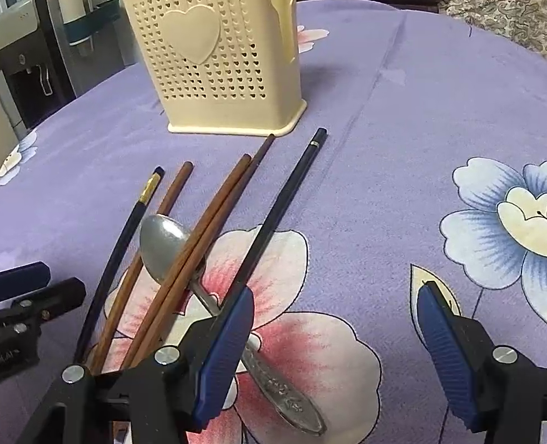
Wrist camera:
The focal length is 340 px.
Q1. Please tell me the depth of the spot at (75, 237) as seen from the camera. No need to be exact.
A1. 244 mm.

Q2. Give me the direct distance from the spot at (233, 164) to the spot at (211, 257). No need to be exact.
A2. 90 mm.

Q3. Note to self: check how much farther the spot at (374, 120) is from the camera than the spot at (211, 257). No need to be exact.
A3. 66 mm.

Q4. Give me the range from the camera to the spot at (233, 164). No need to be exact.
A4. 266 mm.

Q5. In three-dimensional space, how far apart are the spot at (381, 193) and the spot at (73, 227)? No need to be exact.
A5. 245 mm.

